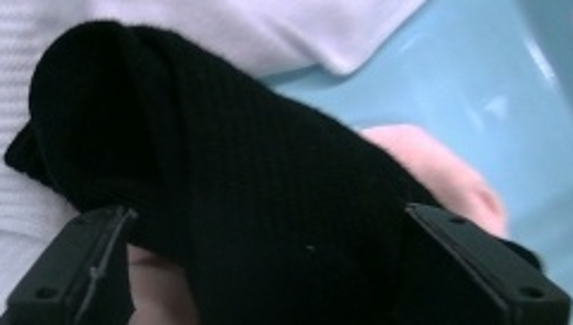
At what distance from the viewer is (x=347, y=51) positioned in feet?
0.53

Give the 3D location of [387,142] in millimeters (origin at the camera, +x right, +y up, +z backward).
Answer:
(29, 6, -157)

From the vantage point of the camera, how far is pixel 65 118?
0.09 meters

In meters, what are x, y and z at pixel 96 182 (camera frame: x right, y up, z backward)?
(-0.034, -0.004, -0.089)

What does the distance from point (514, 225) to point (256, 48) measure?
0.325 feet

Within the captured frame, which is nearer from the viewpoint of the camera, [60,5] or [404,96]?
[60,5]

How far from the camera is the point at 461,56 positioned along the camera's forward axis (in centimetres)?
18.5

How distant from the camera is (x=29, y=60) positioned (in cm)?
11.2

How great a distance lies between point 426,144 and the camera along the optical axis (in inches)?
6.26

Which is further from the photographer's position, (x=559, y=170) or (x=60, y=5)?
(x=559, y=170)

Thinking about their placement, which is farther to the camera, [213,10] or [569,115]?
[569,115]

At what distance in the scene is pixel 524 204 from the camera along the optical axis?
0.18 m

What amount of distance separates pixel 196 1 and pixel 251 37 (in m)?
0.02

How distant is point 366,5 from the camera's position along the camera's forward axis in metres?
0.16

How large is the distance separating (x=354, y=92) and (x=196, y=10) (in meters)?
0.06

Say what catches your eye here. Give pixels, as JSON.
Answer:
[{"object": "black sock", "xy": [270, 283]}]

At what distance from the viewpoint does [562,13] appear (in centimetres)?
18.4

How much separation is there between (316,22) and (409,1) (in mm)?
35
